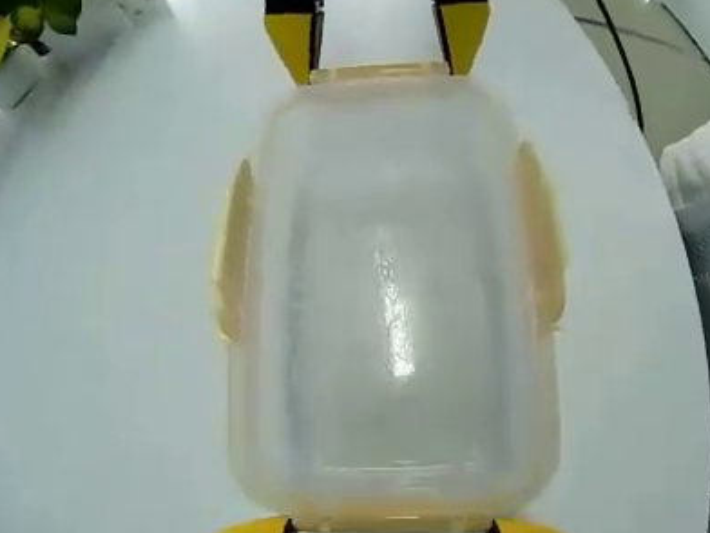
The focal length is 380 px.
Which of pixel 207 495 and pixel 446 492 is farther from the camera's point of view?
pixel 207 495

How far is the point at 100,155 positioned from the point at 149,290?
0.177 meters

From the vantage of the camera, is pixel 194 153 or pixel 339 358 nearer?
pixel 339 358

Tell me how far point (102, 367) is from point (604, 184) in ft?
1.139

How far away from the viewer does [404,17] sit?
283mm

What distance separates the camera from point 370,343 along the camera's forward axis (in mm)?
161

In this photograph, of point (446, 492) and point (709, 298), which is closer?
point (446, 492)

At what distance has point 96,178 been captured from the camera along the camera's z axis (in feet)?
0.921

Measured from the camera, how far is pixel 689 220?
182 millimetres

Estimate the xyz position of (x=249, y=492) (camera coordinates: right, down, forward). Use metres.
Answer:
(-0.059, 0.115, 0.171)

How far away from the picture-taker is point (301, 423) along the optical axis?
15.2 cm

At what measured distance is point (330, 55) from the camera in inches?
10.79

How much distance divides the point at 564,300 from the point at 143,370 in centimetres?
24.8

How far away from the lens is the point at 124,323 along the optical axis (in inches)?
8.73

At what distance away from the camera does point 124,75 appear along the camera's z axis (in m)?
0.341

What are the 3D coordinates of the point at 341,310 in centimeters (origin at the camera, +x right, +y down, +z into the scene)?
(-0.6, 2.0, 16.9)

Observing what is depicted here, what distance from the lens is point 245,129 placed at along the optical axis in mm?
257

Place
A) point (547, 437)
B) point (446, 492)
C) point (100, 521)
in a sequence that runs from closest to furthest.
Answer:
point (446, 492) < point (547, 437) < point (100, 521)

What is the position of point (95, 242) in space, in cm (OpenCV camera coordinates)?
(-20.5, -3.0, 25.4)

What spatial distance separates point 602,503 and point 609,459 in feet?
0.079

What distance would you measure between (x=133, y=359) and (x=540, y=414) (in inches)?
9.47

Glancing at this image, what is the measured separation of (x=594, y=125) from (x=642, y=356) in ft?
0.521

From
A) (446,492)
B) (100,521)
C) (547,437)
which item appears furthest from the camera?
(100,521)
